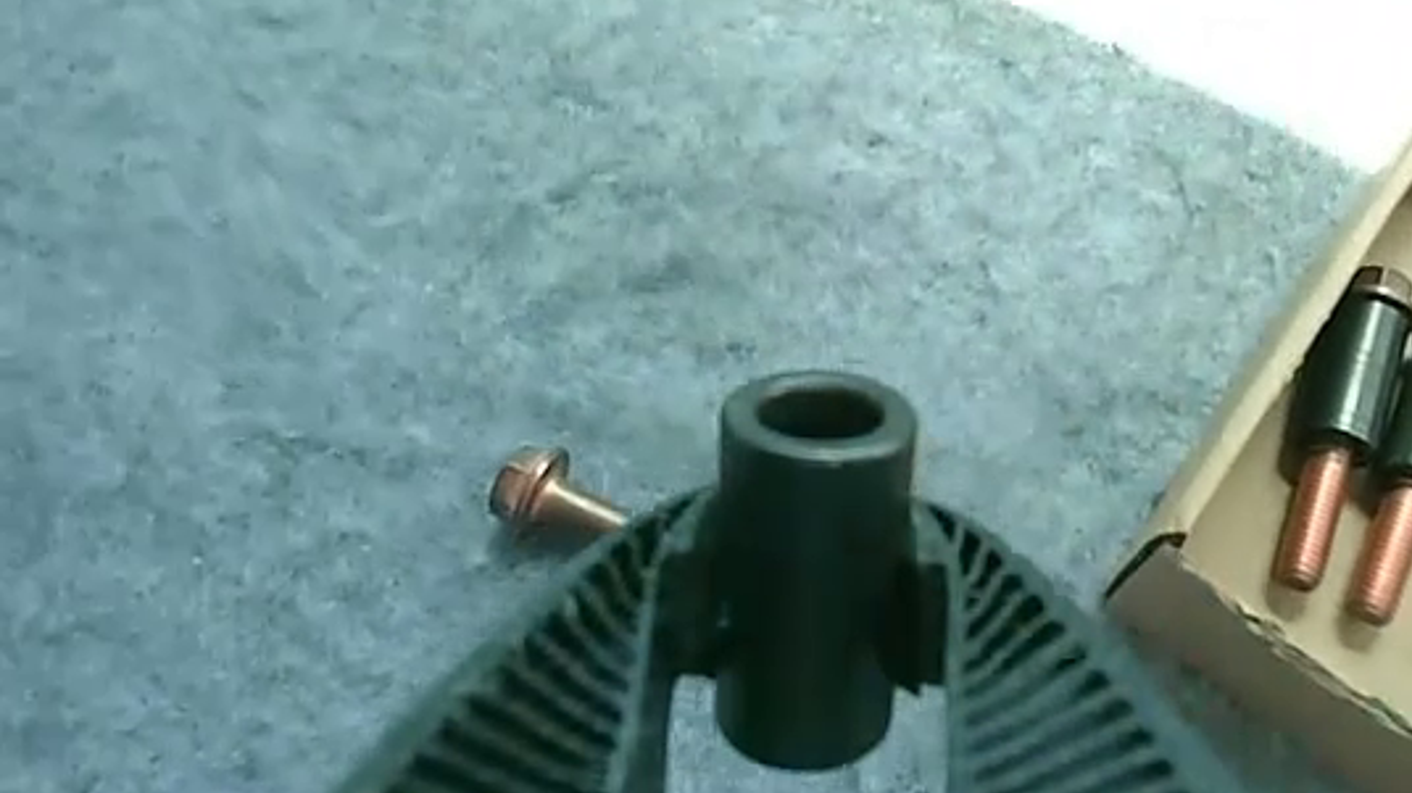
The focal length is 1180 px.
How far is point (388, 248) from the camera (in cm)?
27.6
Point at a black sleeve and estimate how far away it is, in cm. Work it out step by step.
Pixel: (817, 551)
Endpoints: (800, 770), (816, 373)
Apparent span = sqrt((816 - 800)^2 + (770 - 373)^2) = 397 px
Real span ≈ 3.7 cm
Distance from the camera = focal length * real span / apparent span = 1180 * 3.7 / 397 = 11.0 cm
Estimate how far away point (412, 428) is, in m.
0.257
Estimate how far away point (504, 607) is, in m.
0.241
